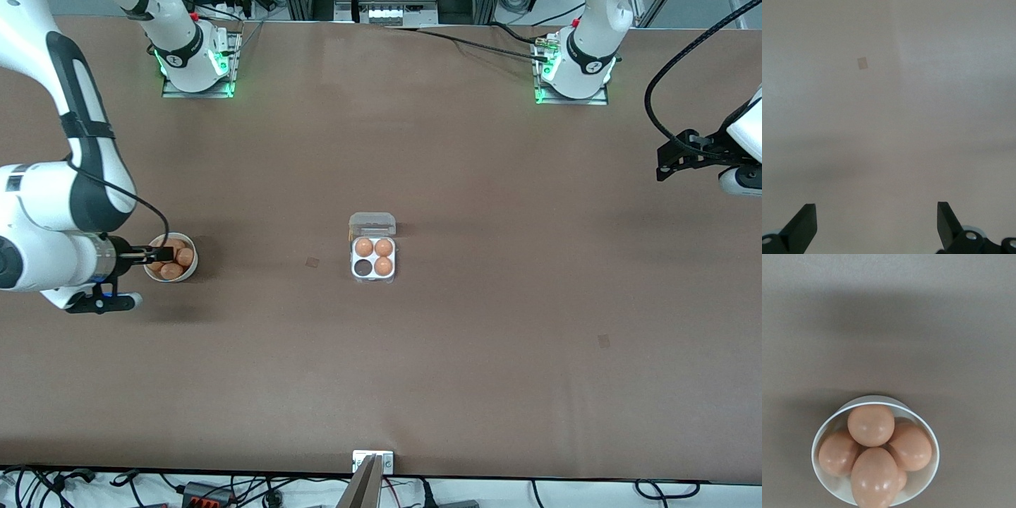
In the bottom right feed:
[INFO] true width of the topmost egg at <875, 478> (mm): 49
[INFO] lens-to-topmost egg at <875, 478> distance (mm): 241
